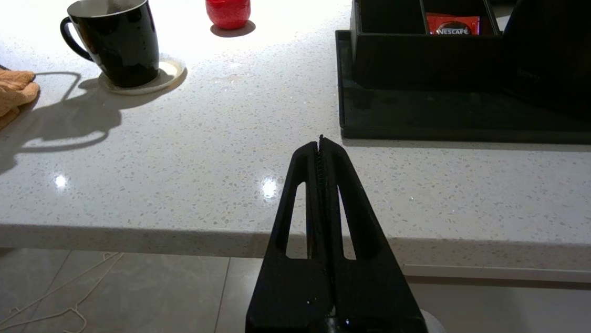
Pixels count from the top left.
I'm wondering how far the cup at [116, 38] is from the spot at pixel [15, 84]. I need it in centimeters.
My estimate is 14.6 centimeters.
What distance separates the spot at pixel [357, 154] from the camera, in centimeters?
Its depth is about 31.9 centimeters.
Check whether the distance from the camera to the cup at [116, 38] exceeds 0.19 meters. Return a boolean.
True
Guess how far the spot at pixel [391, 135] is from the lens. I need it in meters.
Close to 0.329 meters.
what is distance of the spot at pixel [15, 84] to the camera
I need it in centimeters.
Somewhere near 40.0 centimeters.
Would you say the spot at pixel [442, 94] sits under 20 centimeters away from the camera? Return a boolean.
False
